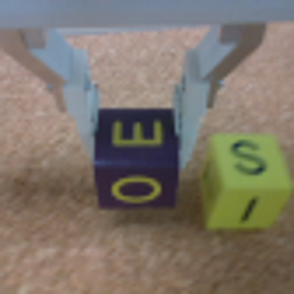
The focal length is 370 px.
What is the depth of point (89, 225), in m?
0.185
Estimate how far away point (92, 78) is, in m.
0.266
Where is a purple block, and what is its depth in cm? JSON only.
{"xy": [138, 152], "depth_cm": 16.2}
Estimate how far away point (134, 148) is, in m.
0.163
